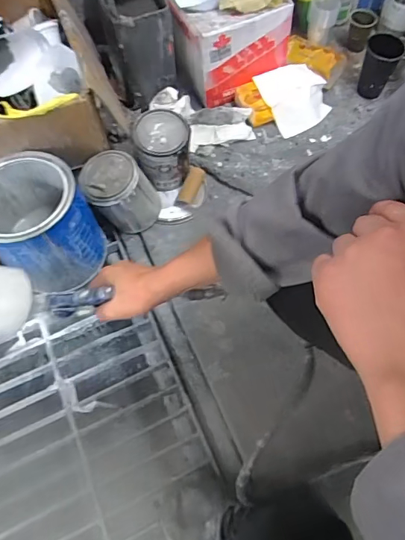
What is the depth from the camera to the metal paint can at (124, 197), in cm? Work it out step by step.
Opposite edges: (94, 155), (146, 230)
Physical size across the line of sight ~ 17.2 cm
Size in pixels = sqrt((146 - 94)**2 + (230 - 155)**2) = 91 px
Focal length ~ 440 px
Distance = focal length * physical size / size in pixels = 440 * 17.2 / 91 = 83.2 cm
